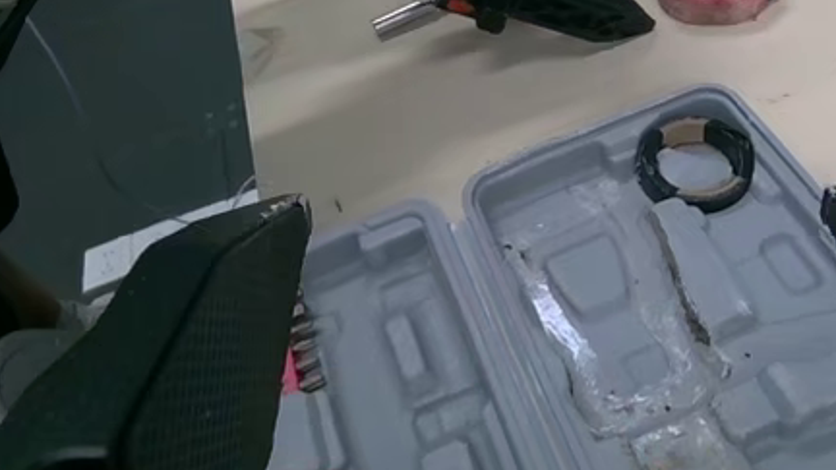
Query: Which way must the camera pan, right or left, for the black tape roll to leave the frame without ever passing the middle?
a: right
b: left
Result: b
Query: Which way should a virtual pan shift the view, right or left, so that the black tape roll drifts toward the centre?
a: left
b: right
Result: b
